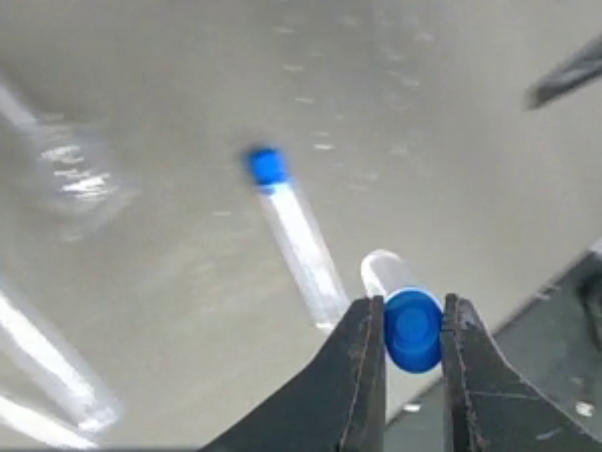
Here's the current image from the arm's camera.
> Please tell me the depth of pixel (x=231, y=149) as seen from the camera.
Roughly 12.6 in
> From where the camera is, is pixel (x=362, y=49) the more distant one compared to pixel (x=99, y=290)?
Yes
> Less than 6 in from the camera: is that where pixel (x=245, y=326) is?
No
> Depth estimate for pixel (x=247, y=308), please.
Roughly 13.1 in
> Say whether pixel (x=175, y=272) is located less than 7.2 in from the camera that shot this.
No
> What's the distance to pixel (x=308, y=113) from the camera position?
Roughly 13.3 in
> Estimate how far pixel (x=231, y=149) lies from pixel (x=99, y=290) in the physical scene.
Roughly 2.9 in
